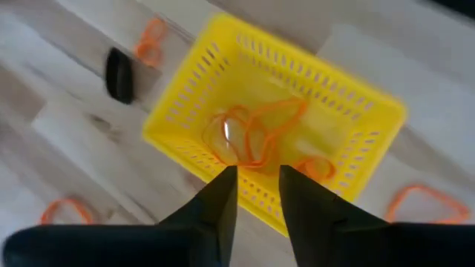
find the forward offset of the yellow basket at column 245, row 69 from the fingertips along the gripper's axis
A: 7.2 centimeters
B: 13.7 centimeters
B
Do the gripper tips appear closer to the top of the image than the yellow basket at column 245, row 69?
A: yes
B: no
B
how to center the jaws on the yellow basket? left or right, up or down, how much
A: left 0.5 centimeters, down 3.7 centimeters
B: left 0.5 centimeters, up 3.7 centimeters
B
